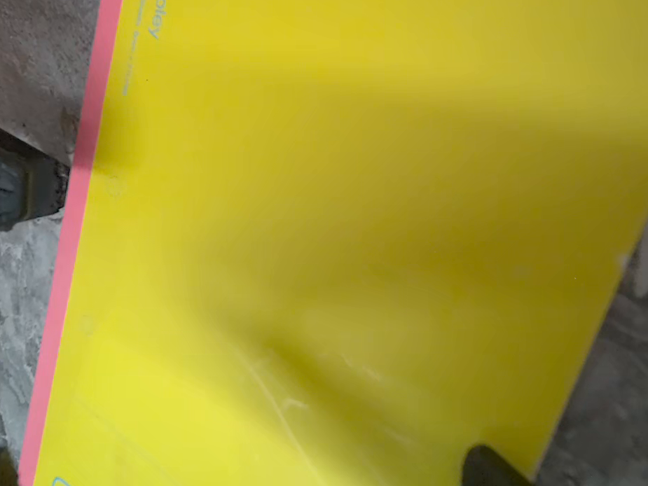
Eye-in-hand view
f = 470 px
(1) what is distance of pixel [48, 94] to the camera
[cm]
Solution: 16.2 cm
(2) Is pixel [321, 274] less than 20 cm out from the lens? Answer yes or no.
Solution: yes
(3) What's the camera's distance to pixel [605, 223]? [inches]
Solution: 3.8 in
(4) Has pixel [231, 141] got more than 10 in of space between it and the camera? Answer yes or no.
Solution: no
